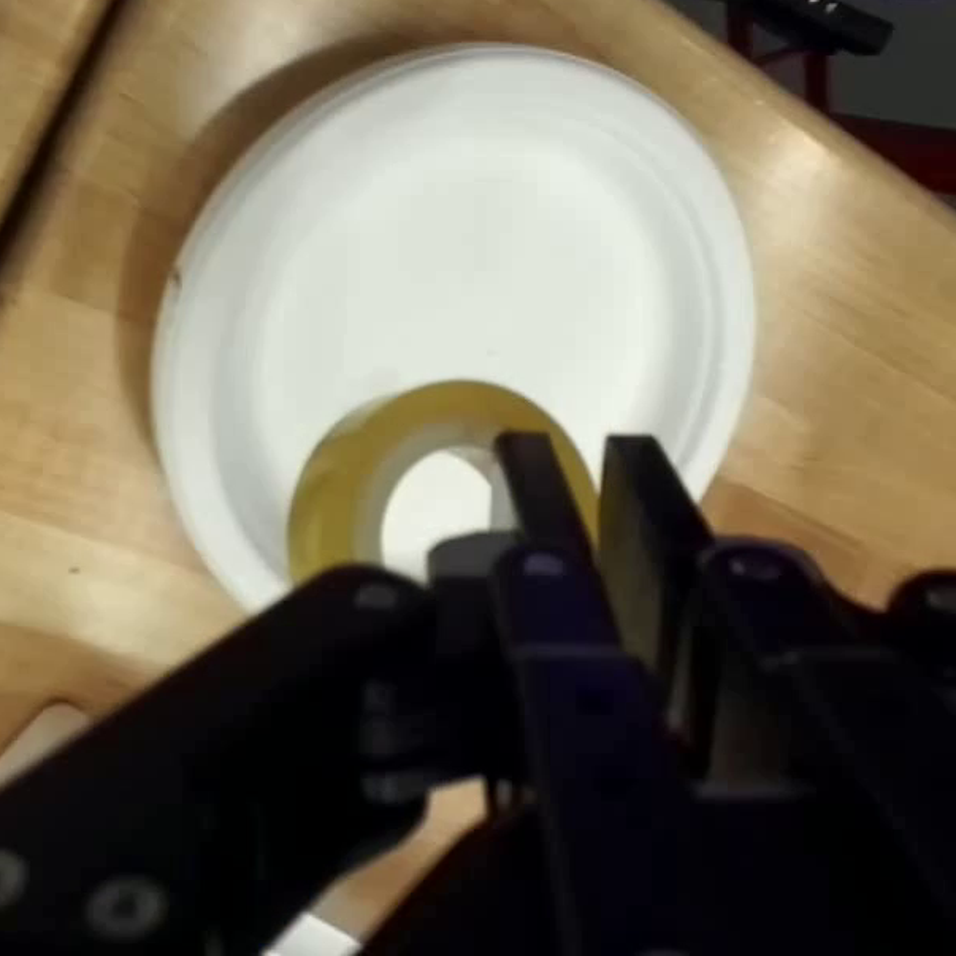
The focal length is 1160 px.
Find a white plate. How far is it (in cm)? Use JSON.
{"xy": [468, 224], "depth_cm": 27.2}
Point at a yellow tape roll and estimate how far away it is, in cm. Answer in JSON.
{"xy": [439, 419], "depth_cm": 17.7}
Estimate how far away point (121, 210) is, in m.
0.253
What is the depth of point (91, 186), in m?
0.250
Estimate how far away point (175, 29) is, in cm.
24.4
